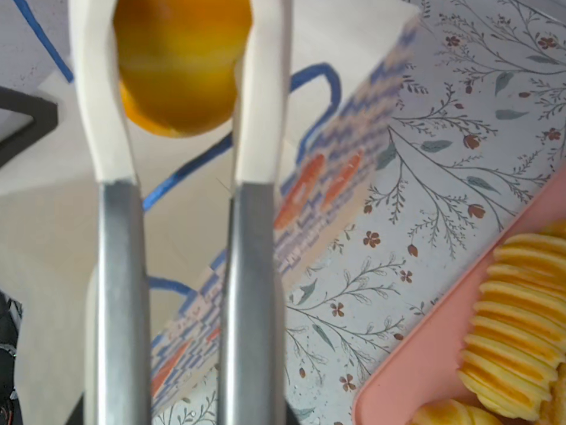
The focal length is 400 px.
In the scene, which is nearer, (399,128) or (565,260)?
(565,260)

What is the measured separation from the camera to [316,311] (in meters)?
0.451

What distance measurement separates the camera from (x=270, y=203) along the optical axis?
67mm

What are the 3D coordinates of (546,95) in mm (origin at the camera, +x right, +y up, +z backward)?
(277, 125, -507)

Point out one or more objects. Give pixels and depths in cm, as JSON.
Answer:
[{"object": "ridged loaf", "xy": [523, 321], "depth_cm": 39.0}]

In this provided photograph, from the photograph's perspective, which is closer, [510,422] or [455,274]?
[510,422]

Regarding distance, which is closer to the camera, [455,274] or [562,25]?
[455,274]

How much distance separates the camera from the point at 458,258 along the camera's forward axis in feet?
1.514

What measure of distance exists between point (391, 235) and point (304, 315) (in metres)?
0.122

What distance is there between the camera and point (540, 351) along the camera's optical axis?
38.0 centimetres

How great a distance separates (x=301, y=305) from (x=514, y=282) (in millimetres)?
184

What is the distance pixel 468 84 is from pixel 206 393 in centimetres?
43.9

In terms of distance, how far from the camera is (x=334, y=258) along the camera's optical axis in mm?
464

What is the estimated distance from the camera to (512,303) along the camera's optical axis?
1.315ft

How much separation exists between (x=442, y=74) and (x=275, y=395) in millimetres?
524

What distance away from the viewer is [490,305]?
408 mm

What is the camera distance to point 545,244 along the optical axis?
41.6cm

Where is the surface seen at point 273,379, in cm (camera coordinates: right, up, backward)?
(-0.2, -2.4, -6.6)
